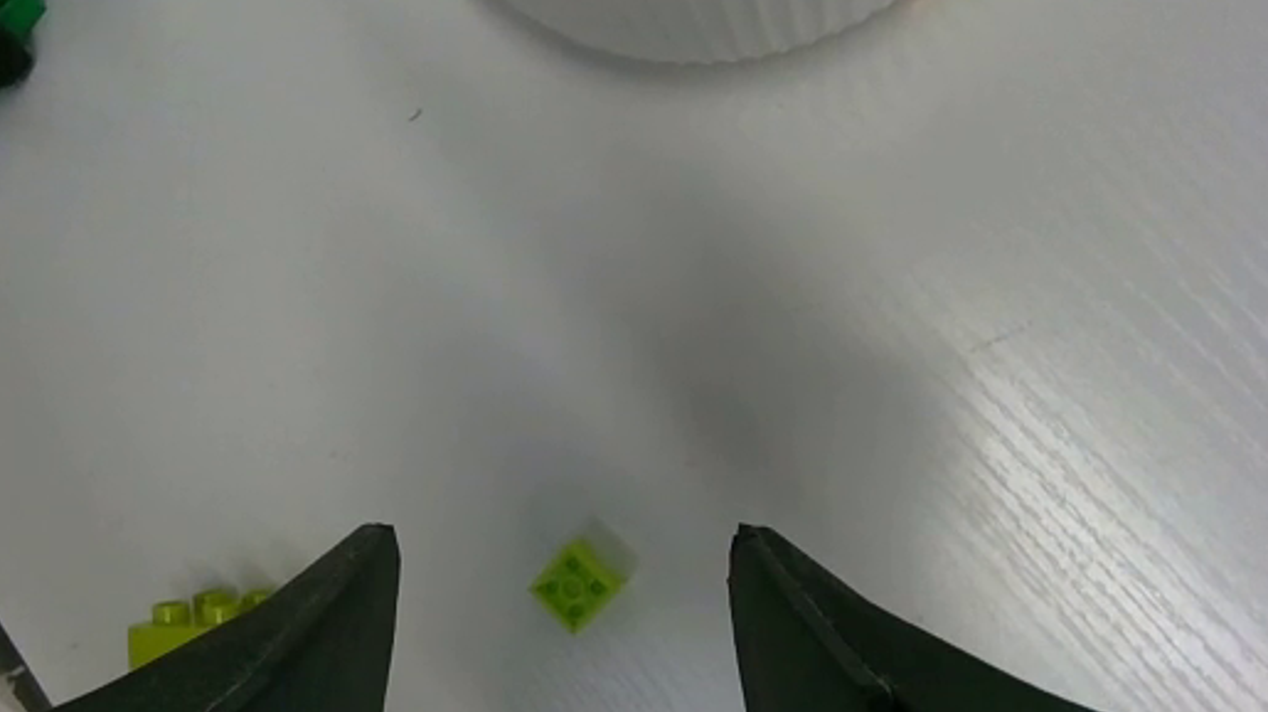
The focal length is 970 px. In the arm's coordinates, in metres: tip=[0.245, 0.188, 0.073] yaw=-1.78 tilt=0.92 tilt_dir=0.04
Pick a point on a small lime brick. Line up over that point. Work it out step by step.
Small lime brick: at (577, 585)
Where the gripper would land: (680, 506)
Error right in the image ~ -0.023 m
Error up in the image ~ -0.018 m
Image right, in the arm's axes = (cos(yaw), sin(yaw)) = (cos(-1.78), sin(-1.78)) = (-0.208, -0.978)
Image up, in the arm's axes = (-sin(yaw), cos(yaw)) = (0.978, -0.208)
Move = error right * image right + error up * image up = -0.023 * (-0.208, -0.978) + (-0.018) * (0.978, -0.208) = (-0.013, 0.026) m
New position = tip + move = (0.245, 0.188) + (-0.013, 0.026) = (0.232, 0.214) m
Length of the move = sqrt((-0.013)**2 + 0.026**2) = 0.029 m
Lined up before the move (within 0.02 m)? 0.029 >= 0.02, so no
